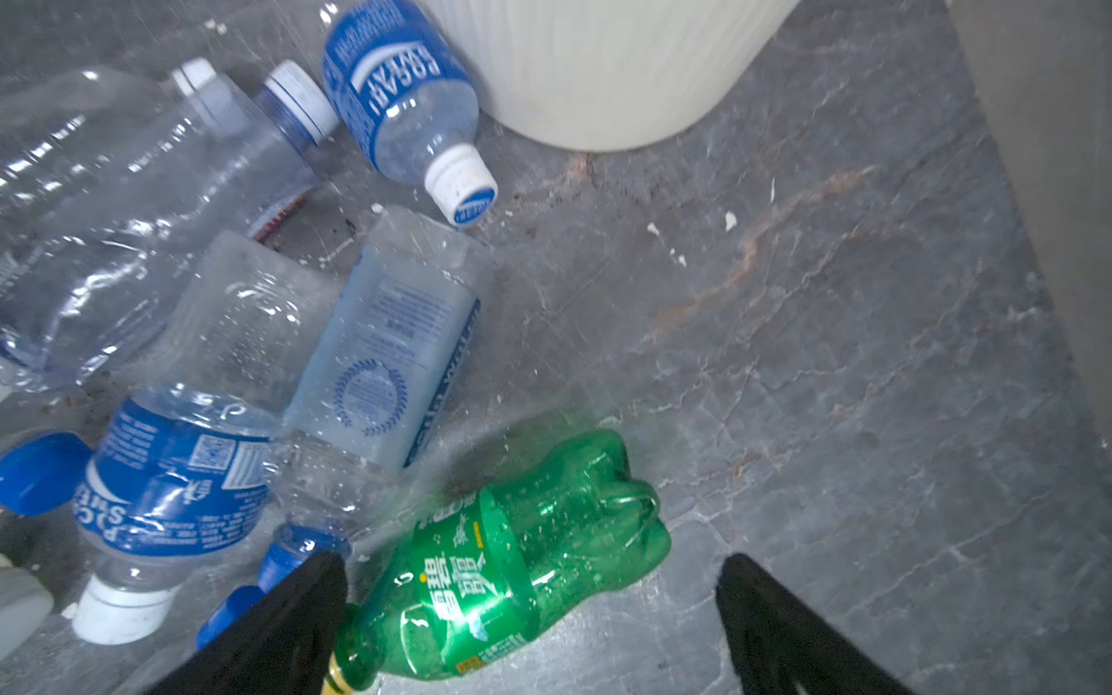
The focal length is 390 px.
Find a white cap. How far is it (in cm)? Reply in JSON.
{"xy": [461, 184], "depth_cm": 18.1}
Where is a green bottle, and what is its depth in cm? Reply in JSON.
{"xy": [558, 537], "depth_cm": 15.1}
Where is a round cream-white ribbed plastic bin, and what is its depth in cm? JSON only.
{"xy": [600, 76], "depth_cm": 17.7}
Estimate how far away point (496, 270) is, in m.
0.22
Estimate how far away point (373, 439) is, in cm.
15.4
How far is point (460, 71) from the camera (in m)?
0.18
